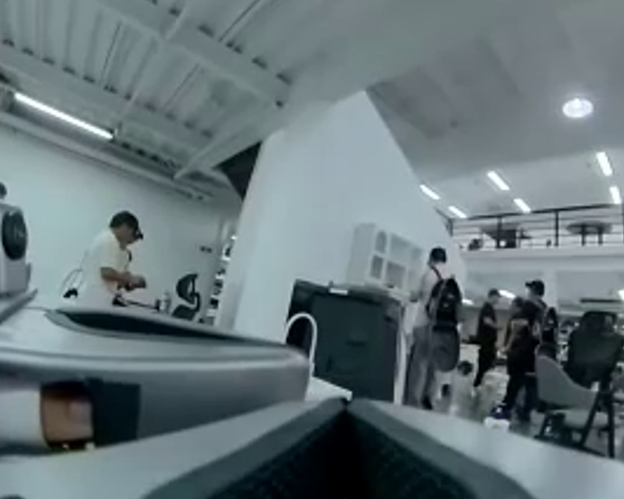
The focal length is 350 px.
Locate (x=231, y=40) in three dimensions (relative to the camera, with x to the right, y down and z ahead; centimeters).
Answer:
(-61.9, -150.6, 232.6)

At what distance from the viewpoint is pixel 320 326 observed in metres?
2.229

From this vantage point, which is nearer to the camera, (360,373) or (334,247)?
(360,373)

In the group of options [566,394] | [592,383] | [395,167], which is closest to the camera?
[566,394]

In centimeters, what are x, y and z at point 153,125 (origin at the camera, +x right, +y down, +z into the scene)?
(-177.2, -134.7, 365.9)

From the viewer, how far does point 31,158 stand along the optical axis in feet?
12.826

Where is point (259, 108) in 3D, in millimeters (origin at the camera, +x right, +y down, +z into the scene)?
(-469, -1200, 2901)

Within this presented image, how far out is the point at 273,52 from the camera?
2379 millimetres

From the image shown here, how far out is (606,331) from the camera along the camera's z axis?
1893 mm

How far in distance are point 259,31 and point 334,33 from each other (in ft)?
1.749

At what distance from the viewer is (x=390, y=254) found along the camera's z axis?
3.864 metres

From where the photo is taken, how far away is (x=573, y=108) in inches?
182.36

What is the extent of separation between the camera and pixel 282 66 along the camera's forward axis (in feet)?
8.298

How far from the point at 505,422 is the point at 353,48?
87.18 inches

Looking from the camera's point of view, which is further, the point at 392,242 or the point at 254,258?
the point at 392,242

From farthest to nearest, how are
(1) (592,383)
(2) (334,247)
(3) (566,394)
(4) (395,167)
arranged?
(4) (395,167) > (2) (334,247) > (1) (592,383) > (3) (566,394)

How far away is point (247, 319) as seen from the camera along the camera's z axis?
2.164 m

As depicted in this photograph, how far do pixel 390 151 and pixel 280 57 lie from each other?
7.459ft

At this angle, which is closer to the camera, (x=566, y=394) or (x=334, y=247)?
(x=566, y=394)

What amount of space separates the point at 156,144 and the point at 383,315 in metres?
3.869

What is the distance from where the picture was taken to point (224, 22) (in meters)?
2.143

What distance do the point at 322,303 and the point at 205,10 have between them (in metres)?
2.103

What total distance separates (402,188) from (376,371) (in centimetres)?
295.3
